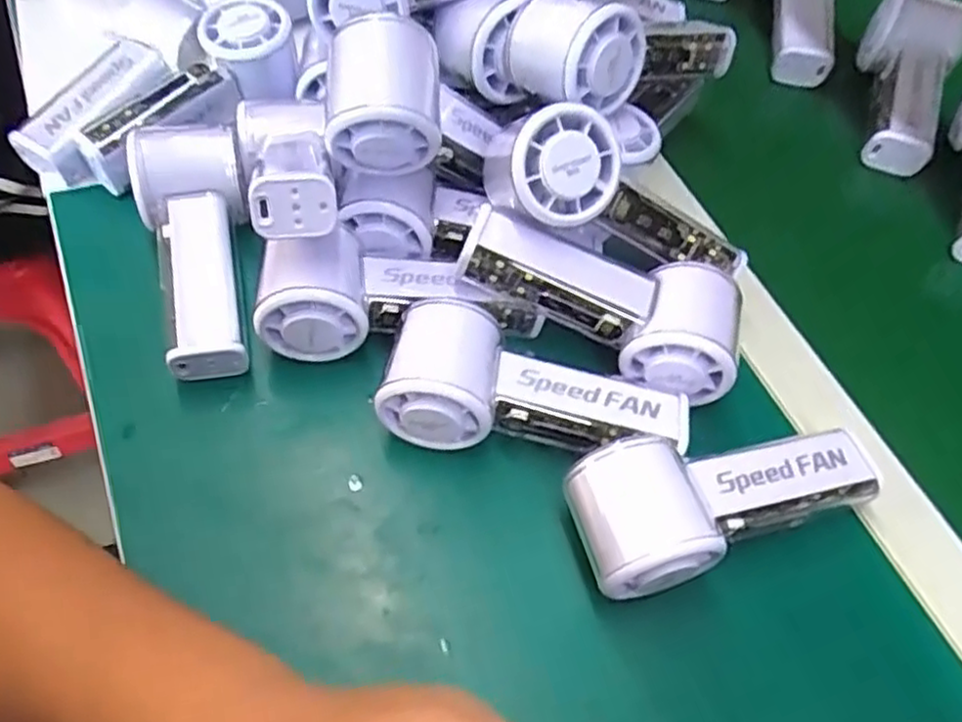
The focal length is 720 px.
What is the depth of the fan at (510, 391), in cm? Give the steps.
Opposite edges: (374, 397), (687, 399)
True span ≈ 15.8 cm
Span in pixels = √((687 - 374)² + (399 - 397)²) = 313 px
Distance = focal length × true span / span in pixels = 720 × 15.8 / 313 = 36.3 cm
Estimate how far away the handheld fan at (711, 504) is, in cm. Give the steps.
Opposite edges: (580, 542), (849, 433)
True span ≈ 13.7 cm
Span in pixels = √((849 - 580)² + (542 - 433)²) = 290 px
Distance = focal length × true span / span in pixels = 720 × 13.7 / 290 = 34.0 cm
